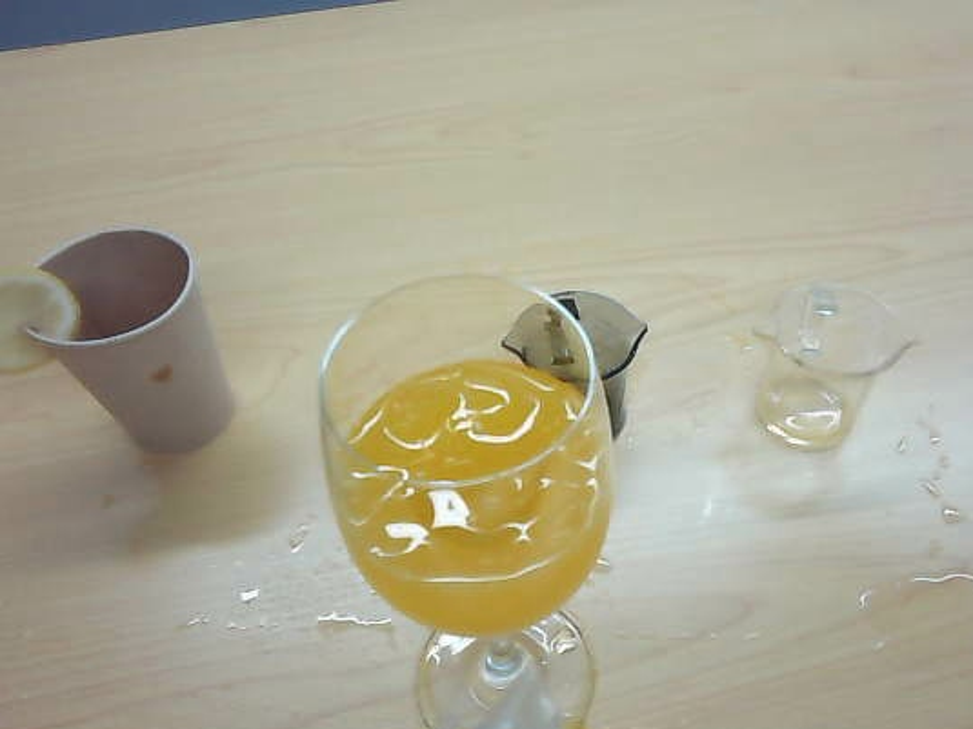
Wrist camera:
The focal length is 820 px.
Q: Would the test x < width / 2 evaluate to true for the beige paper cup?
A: yes
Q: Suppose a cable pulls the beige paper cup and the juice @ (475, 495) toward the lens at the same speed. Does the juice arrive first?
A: yes
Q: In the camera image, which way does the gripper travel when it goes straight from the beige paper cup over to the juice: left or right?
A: right
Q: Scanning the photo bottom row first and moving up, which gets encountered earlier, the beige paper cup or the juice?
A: the juice
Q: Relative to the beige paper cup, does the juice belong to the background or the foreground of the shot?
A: the foreground
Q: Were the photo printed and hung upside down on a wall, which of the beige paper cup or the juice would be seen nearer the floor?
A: the beige paper cup
